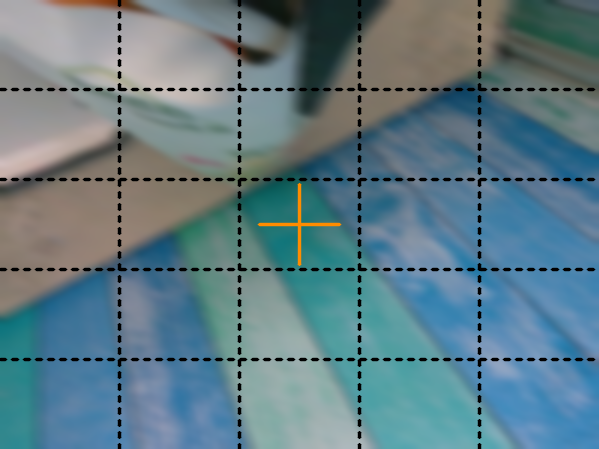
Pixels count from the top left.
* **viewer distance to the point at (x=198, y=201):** 45.1 cm
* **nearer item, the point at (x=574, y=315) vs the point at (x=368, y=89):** The point at (x=574, y=315)
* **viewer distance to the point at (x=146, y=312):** 41.6 cm
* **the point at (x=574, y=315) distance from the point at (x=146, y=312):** 42.8 cm
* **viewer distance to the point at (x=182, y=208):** 44.7 cm
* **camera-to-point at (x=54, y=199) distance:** 37.0 cm
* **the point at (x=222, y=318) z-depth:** 39.4 cm
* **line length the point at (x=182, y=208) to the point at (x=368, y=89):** 27.5 cm
